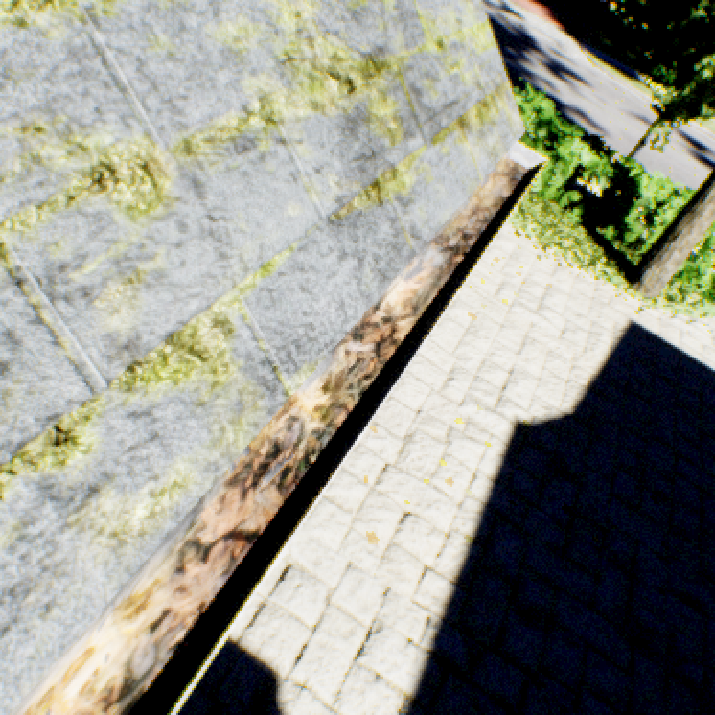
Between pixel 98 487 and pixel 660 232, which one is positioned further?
pixel 660 232

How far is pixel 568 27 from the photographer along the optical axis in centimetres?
2555

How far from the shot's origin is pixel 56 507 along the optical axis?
99cm

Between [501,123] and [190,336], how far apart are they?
8.18ft

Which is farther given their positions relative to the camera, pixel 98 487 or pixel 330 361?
pixel 330 361

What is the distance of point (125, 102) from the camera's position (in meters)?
1.25

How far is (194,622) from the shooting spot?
1.26 m

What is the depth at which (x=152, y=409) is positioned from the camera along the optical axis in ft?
3.83

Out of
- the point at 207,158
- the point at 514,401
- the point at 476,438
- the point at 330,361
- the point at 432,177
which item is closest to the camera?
the point at 207,158

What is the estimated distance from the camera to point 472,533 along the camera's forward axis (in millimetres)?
5860

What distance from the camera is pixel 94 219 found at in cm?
114

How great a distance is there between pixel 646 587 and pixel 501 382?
273cm

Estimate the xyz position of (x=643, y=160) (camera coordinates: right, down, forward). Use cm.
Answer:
(766, -529, 1661)

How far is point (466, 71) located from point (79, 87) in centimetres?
220

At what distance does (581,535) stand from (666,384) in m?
3.79

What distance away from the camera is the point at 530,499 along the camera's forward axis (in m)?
6.45

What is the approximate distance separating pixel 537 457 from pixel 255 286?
6.08m

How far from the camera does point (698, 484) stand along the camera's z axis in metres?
7.70

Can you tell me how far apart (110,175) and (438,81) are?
6.01 ft

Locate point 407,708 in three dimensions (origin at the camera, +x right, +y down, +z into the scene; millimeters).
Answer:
(368, 2607, 4520)

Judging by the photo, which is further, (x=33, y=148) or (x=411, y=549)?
(x=411, y=549)

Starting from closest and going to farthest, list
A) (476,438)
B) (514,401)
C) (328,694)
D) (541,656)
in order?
(328,694) < (541,656) < (476,438) < (514,401)

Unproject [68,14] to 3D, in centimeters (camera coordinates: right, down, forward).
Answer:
(-56, -66, 118)
